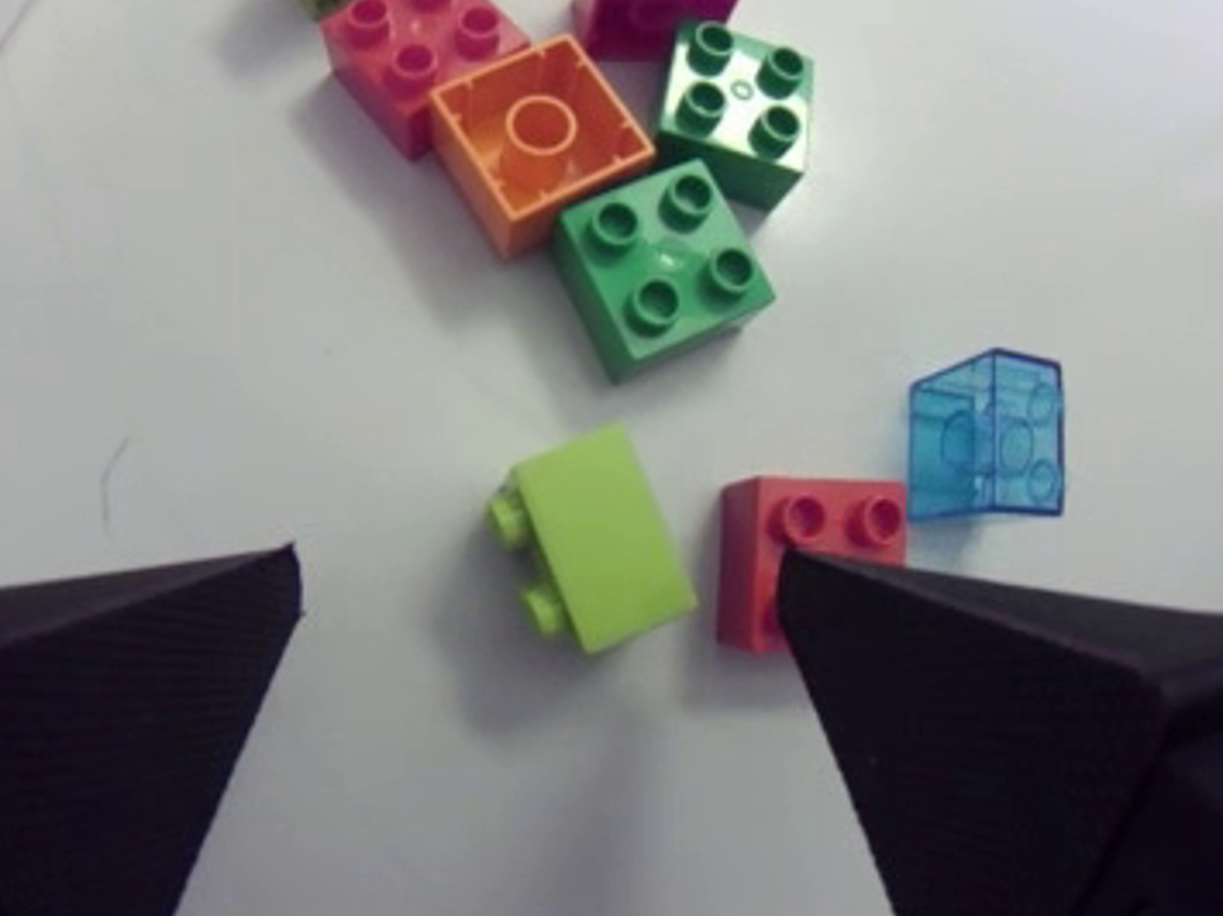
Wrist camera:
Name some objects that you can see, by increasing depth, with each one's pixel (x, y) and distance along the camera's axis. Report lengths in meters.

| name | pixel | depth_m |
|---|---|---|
| lime green toy block | [594, 532] | 0.115 |
| translucent blue toy block | [987, 432] | 0.129 |
| red toy block | [763, 518] | 0.132 |
| lime green toy block | [656, 266] | 0.140 |
| orange toy block | [525, 136] | 0.147 |
| lime green toy block | [738, 105] | 0.151 |

